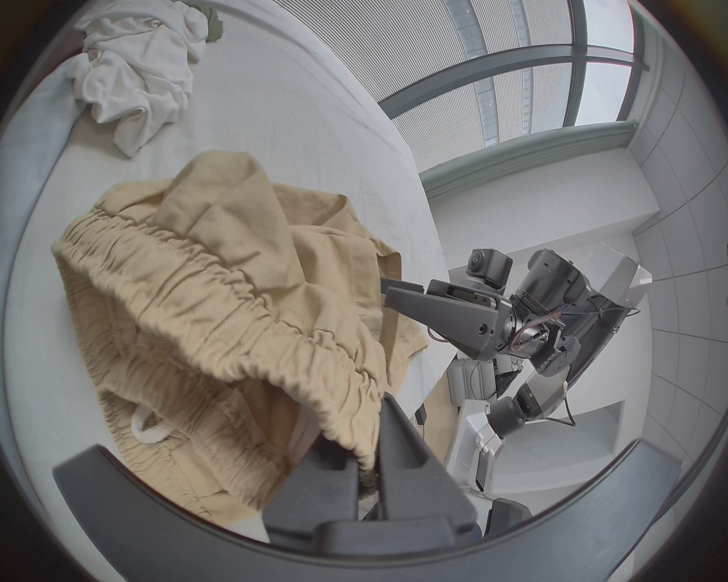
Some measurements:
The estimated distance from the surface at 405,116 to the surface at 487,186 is 113 cm.
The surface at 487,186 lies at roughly 164 cm from the camera.
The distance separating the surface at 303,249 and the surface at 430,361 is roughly 44 cm.
